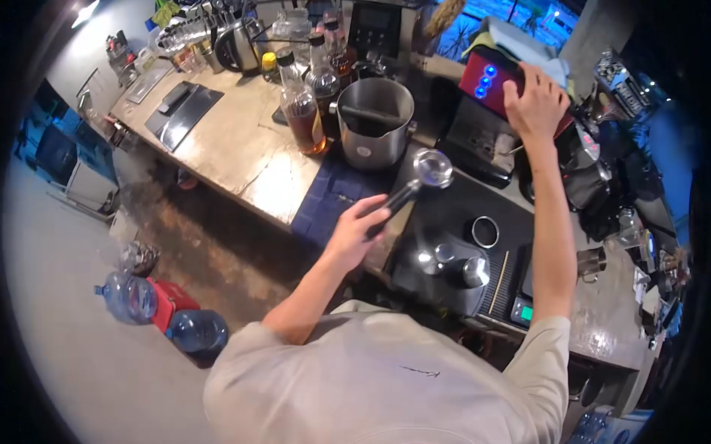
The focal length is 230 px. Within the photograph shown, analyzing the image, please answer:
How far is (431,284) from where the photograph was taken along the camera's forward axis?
426 mm

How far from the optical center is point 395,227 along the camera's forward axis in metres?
0.490

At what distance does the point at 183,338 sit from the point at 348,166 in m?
1.381

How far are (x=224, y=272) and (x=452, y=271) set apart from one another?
1.541 m

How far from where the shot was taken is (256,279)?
56.53 inches

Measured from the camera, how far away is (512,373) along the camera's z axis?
7.87 inches

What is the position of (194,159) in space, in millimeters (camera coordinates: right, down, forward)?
(-510, -197, 578)

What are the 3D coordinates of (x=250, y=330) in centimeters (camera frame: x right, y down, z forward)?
(-17.9, 18.7, 33.3)

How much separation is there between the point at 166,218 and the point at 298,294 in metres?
2.098

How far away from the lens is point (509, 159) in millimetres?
462

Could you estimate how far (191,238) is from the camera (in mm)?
1498

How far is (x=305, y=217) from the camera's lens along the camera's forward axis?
49.5 centimetres

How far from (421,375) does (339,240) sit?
0.784ft

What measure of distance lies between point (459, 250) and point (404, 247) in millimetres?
122

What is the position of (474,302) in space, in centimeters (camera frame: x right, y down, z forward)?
(25.0, 17.0, 41.7)

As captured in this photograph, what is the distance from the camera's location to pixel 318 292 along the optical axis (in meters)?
0.365

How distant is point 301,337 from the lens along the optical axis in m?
0.374

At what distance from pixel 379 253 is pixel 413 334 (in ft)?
0.595
